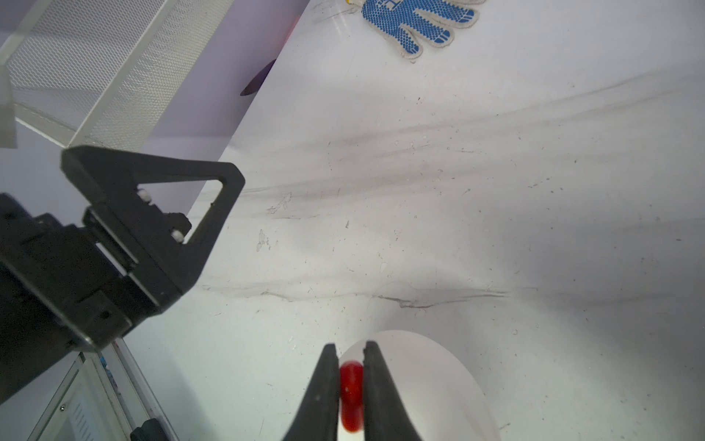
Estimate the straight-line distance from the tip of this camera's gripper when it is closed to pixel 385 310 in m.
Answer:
0.168

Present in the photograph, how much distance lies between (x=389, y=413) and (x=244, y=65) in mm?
547

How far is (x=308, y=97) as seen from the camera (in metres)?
0.397

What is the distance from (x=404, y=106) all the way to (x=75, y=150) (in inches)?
12.10

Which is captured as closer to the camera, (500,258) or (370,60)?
(500,258)

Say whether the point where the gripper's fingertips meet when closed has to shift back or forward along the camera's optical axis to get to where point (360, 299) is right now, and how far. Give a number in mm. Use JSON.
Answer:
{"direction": "forward", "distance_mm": 172}

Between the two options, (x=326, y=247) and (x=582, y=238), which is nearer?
(x=582, y=238)

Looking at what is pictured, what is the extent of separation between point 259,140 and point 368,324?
318 mm

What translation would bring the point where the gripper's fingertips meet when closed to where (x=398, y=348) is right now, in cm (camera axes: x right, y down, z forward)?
(3.2, 2.9, 6.4)

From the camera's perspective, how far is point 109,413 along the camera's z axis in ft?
1.162

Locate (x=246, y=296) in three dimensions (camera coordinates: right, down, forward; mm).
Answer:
(-134, 100, 327)

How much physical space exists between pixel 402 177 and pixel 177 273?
0.240m

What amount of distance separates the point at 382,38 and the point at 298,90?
15.0 centimetres

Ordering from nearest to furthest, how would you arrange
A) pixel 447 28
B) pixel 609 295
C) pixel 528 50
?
pixel 609 295 → pixel 528 50 → pixel 447 28

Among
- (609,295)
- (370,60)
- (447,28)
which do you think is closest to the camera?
(609,295)

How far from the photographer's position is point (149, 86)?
0.255 m

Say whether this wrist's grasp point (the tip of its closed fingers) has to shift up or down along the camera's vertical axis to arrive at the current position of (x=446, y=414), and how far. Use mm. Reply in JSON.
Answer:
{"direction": "down", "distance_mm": 45}

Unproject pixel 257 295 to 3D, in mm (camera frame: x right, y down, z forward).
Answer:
(-116, 96, 320)

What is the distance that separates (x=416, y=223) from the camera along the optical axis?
0.268 meters

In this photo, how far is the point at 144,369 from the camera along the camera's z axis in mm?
357

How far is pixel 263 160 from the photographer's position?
0.392 meters

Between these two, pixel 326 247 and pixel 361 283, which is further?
pixel 326 247

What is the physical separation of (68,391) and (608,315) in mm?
717

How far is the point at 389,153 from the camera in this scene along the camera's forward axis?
1.011ft

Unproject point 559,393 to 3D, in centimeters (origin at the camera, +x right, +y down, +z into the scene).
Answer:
(16.1, 12.6, 18.7)

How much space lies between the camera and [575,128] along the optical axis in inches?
9.30

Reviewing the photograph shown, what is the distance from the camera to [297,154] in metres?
0.368
